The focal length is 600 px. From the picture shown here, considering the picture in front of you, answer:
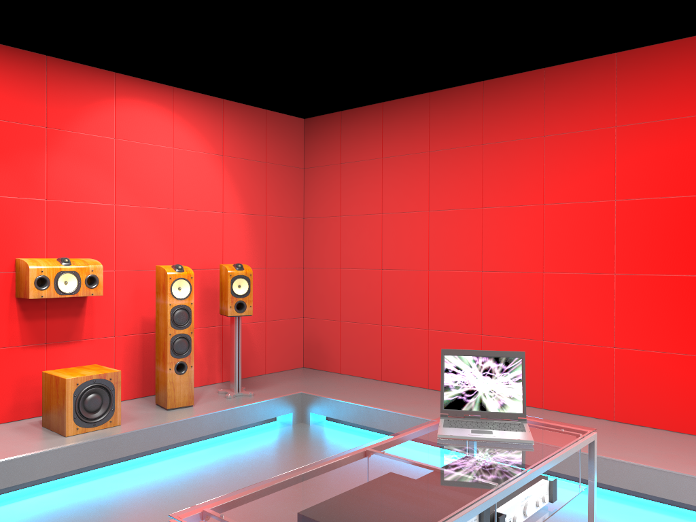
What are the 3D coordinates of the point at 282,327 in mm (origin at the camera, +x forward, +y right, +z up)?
(5852, -637, -650)

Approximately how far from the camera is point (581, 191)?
4233 mm

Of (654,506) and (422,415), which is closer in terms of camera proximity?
(654,506)

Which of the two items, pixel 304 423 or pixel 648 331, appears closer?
pixel 648 331

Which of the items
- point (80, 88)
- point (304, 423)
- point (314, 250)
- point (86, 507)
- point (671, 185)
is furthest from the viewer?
point (314, 250)

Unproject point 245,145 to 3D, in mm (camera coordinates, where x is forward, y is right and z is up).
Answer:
(5490, -938, 1049)

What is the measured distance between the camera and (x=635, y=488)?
3252 millimetres

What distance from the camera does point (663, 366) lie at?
12.8 ft

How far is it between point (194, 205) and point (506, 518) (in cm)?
389

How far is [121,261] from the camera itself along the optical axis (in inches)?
181

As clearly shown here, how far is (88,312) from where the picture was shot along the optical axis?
4405mm

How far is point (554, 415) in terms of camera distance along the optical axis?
13.9 feet

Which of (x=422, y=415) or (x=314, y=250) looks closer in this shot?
(x=422, y=415)

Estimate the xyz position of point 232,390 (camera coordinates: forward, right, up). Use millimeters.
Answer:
(4843, -926, -1040)

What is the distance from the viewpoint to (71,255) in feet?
14.1

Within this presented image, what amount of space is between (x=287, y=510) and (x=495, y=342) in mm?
3356

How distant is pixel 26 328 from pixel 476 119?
363 centimetres

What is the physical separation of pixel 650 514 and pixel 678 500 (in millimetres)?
169

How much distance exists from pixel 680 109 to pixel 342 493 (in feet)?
11.2

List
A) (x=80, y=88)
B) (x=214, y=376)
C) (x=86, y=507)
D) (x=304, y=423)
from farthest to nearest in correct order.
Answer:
1. (x=214, y=376)
2. (x=304, y=423)
3. (x=80, y=88)
4. (x=86, y=507)

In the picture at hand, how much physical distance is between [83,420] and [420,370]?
265 cm

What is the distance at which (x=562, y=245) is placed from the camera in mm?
4323

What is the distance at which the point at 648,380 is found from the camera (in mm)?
3945
